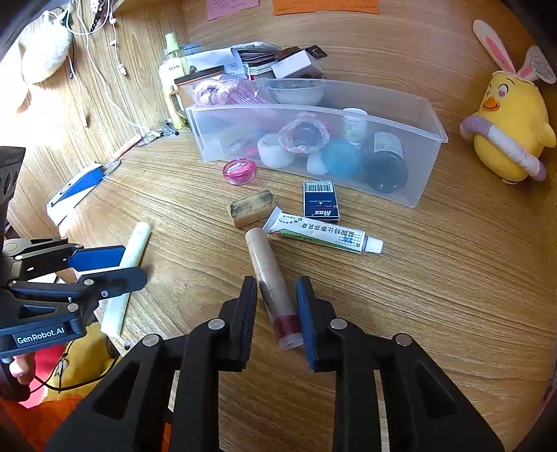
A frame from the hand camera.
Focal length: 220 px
Pushing the pink round case near 239,170 to the ointment tube moves it, in depth from the camera, closer
To get the worn eraser block near 250,207 to the position of the ointment tube near 320,232, move it in camera terms 50 mm right, 20 mm down and 28 mm back.
